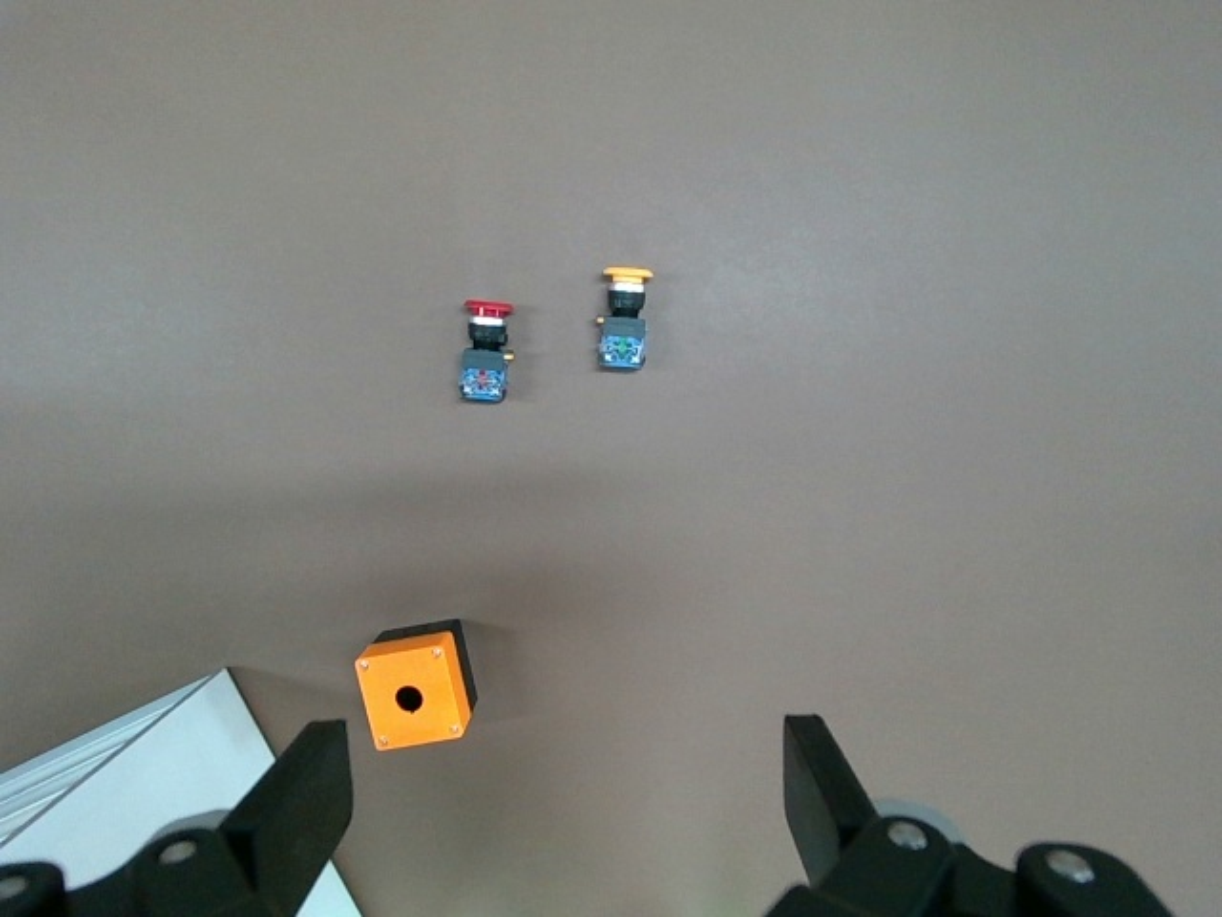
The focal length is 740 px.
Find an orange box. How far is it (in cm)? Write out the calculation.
Position in the image: (413, 673)
Opposite edges: (405, 627), (428, 741)
Apparent size = sqrt((428 - 405)^2 + (741 - 627)^2) = 116 px
True size: about 9.5 cm
Distance = focal length * true size / apparent size = 740 * 9.5 / 116 = 60.6 cm
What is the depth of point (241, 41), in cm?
57.0
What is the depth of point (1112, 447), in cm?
60.8
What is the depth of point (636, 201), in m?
0.58
